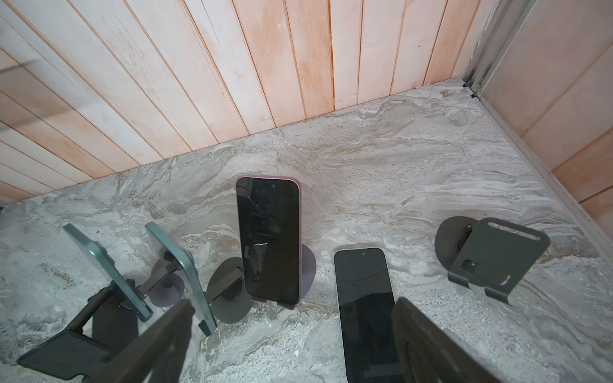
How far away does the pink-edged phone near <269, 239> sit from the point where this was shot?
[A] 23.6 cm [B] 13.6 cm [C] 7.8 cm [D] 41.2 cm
[A]

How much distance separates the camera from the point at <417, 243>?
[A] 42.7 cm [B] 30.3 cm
[B]

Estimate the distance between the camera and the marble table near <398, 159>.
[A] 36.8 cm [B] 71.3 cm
[A]

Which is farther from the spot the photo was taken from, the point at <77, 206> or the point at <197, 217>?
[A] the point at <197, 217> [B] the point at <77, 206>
[B]

